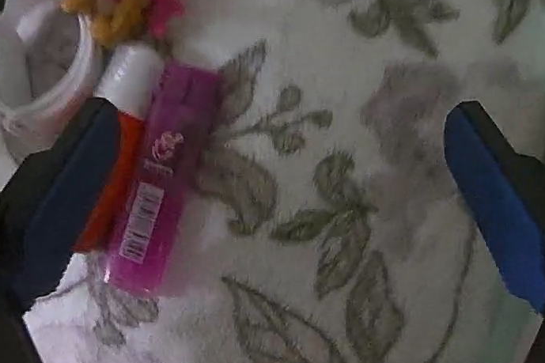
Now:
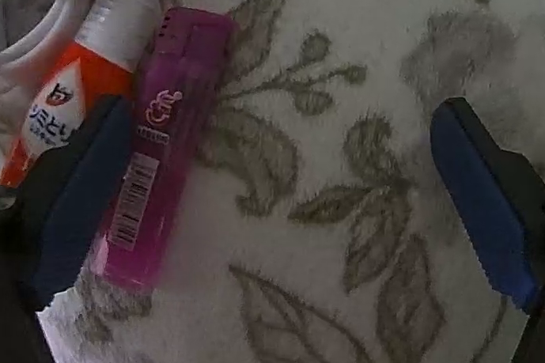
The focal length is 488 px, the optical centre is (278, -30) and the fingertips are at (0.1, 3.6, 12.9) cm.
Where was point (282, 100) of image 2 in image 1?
[263, 141]
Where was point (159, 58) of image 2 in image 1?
[160, 105]
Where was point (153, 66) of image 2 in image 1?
[154, 112]
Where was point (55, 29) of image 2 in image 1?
[76, 86]
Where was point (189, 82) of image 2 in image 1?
[186, 125]
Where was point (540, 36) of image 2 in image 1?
[483, 82]
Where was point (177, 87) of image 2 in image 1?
[177, 129]
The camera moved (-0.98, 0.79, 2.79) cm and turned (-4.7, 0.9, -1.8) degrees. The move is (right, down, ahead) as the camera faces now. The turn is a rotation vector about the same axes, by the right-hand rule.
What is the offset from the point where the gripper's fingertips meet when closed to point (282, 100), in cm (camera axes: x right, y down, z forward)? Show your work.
In image 1: (263, 141)
Lens distortion: small
With the camera's turn undone = (263, 141) rotated by (4.7, -0.9, 1.8) degrees = (251, 97)
Parallax in x = 251 - 282 = -31 px
Pixels from centre = 251 - 278 = -27 px
Depth = (focal length * move right - pixels from centre * move ahead) / parallax = (488 * (-0.98) - (-27) * 2.79) / (-31) = (-478.24 - (-75.33)) / (-31) = -402.91 / (-31) = 13.0 cm
Right of the camera = (x - centre x) * depth / focal length = (282 - 278) * 13.0 / 488 = 0.1 cm
Down from the camera = (y - centre y) * depth / focal length = (100 - (-30)) * 13.0 / 488 = 3.5 cm
Offset = (right, down, depth) - fingertips = (0.1, 3.5, 13.0) - (0.1, 3.6, 12.9) = (0.0, -0.1, 0.1) cm
Between the fingers? yes
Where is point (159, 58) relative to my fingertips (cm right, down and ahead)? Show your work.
In image 1: (160, 105)
Lens distortion: small
With the camera's turn undone = (160, 105) rotated by (4.7, -0.9, 1.8) degrees = (151, 59)
Parallax in x = 151 - 159 = -8 px, too small to triangulate
Depth by eye ≈ 12.5 cm
Right of the camera ≈ -3.2 cm
Down from the camera ≈ 2.3 cm
Offset = (right, down, depth) - fingertips = (-3.2, 2.3, 12.5) - (0.1, 3.6, 12.9) = (-3.3, -1.3, -0.4) cm
Between the fingers? maybe
